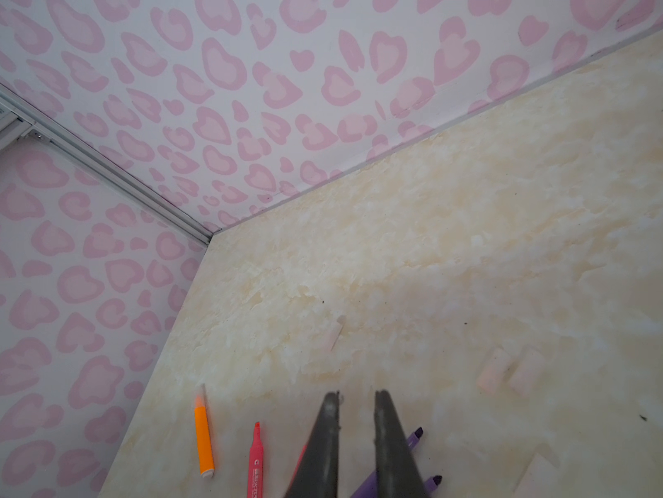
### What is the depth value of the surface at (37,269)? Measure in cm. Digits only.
57.5

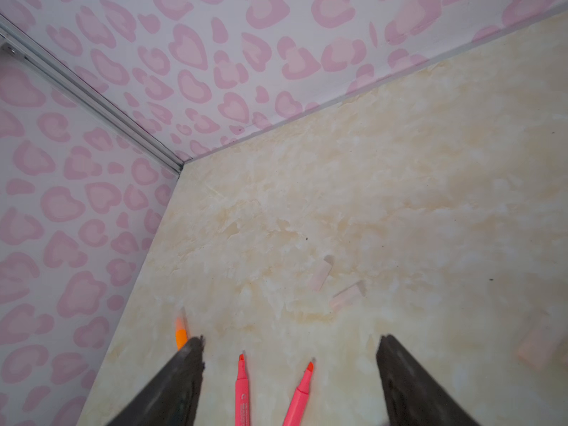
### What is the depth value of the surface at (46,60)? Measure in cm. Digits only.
50.2

